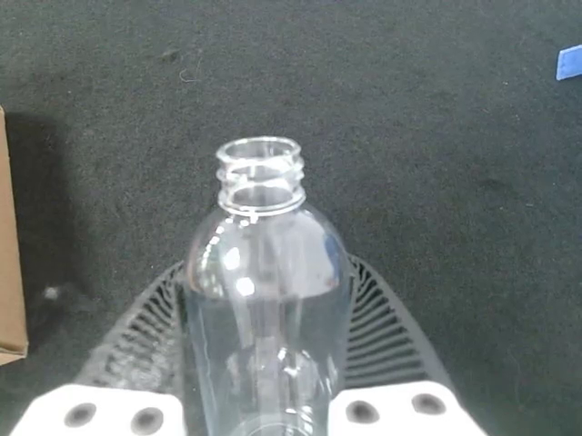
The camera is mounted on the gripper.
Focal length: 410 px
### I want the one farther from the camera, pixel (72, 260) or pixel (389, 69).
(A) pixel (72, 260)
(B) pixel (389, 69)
B

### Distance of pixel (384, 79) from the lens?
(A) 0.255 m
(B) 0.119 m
A

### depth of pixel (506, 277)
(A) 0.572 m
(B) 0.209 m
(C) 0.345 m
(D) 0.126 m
B

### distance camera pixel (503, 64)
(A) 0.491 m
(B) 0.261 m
B

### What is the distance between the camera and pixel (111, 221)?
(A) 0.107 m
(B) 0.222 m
B

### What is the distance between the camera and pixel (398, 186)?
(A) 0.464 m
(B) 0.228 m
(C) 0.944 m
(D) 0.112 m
B

